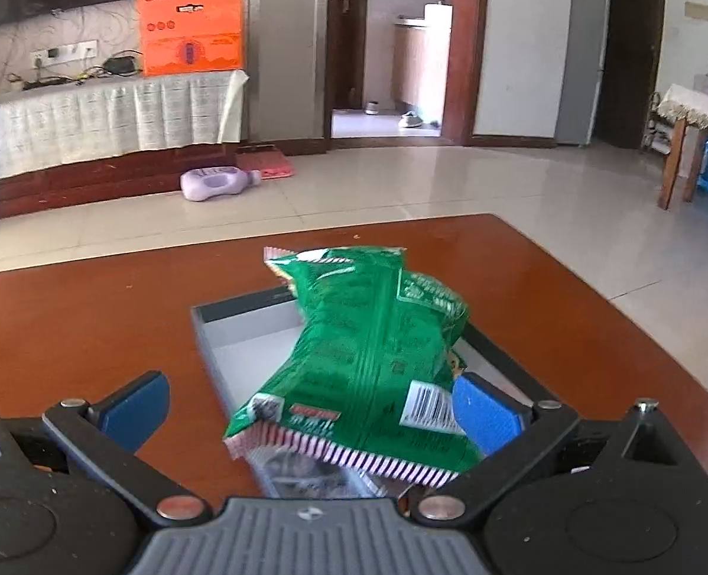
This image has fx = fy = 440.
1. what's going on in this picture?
a gripper with blue pads is positioned by a shiny green packet in a grey tray on a wooden table, with a tiled room and an open doorway behind.
2. What's the range from the camera to the green snack bag located at x=367, y=352, in m? Digits only.
0.17
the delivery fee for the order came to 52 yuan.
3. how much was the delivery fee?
the delivery fee was 52 yuan.
4. If you measured straight from the tray located at x=243, y=311 to the surface at x=609, y=240 with a ruler, what would you get, in m? Digits only.
1.78
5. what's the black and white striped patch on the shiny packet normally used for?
it's a barcode, which gets scanned to identify the product, usually at checkout.
6. Could you check which is nearer to the camera, the tray located at x=243, y=311 or the surface at x=298, y=147?
tray located at x=243, y=311
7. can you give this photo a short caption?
a gripper reaches toward a green packet in a tray on a reddish-brown table.
